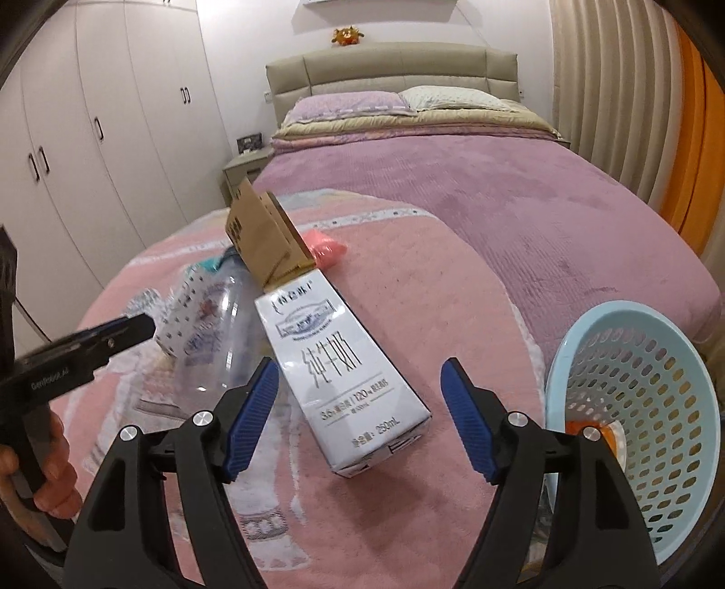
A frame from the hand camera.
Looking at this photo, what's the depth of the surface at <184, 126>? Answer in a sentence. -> It's 51.7 inches away.
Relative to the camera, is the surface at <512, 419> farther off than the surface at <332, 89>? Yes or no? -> No.
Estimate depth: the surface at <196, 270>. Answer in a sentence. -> That's 8.3 inches.
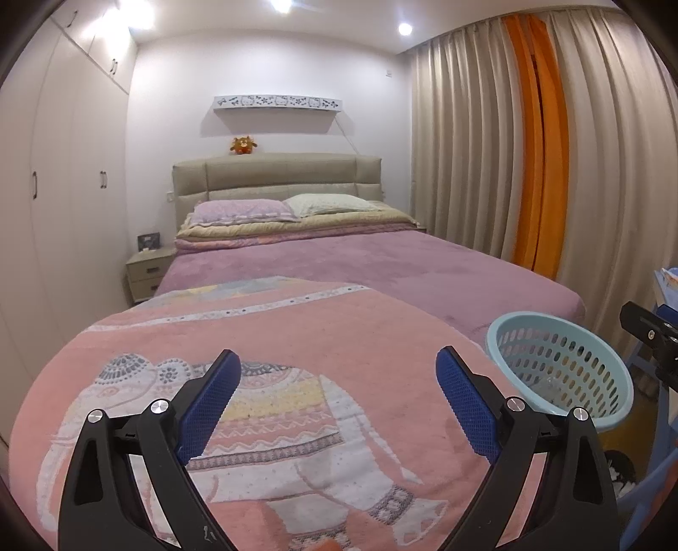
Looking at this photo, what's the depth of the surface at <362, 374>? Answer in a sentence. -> It's 9.5 inches away.
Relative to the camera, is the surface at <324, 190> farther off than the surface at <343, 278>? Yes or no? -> Yes.
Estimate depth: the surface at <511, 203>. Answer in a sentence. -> That's 62.5 inches.
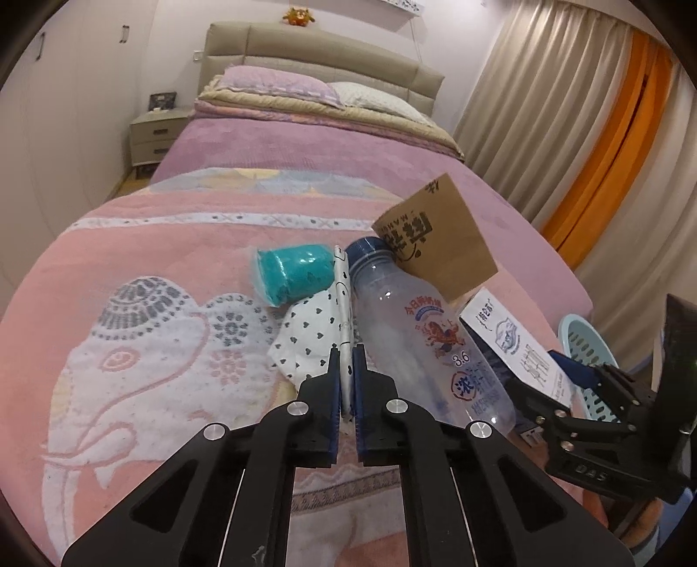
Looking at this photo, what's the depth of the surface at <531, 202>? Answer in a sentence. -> It's 64.0 inches away.
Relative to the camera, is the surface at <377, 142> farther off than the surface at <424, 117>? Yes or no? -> No.
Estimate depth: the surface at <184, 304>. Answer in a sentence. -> That's 6.1 inches.
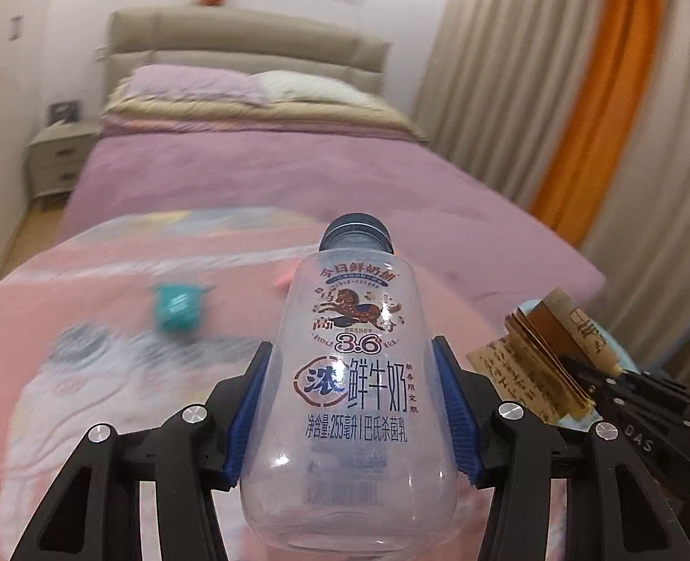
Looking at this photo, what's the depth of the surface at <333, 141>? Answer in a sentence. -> It's 59.4 inches away.
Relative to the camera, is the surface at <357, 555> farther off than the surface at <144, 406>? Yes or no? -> No.
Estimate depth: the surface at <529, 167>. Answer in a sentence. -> That's 70.6 inches.
